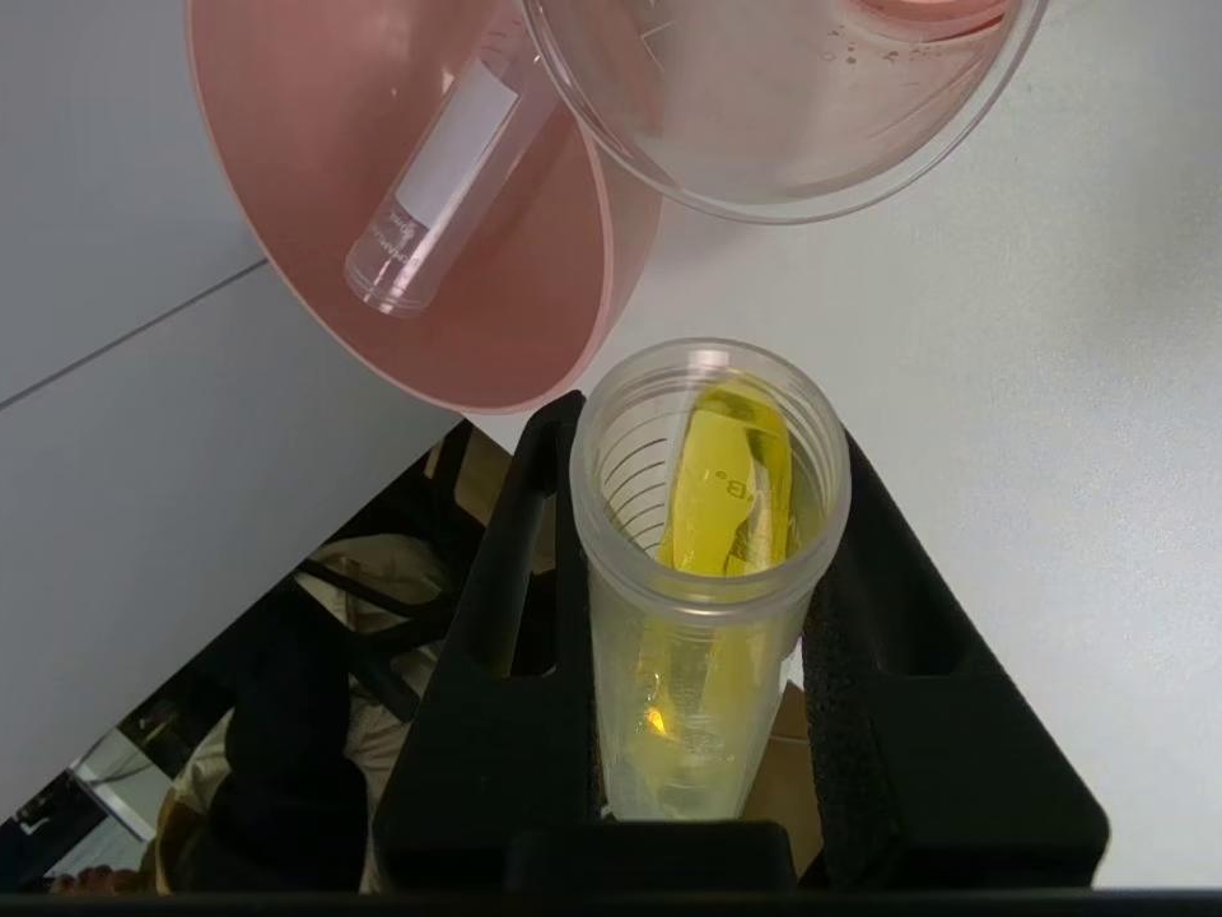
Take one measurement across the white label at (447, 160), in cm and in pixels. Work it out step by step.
Physical size ≈ 4.8 cm
Edges: (415, 218), (495, 78)
Size in the image = sqrt((495 - 415)^2 + (218 - 78)^2) = 161 px
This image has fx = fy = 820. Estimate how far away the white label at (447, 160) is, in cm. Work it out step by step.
Distance from the camera = focal length * physical size / size in the image = 820 * 4.8 / 161 = 24.4 cm
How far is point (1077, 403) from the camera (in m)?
0.235
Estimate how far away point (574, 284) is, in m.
0.275
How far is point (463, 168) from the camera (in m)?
0.239
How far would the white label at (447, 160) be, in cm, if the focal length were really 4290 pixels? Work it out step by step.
Distance from the camera = focal length * physical size / size in the image = 4290 * 4.8 / 161 = 127.9 cm
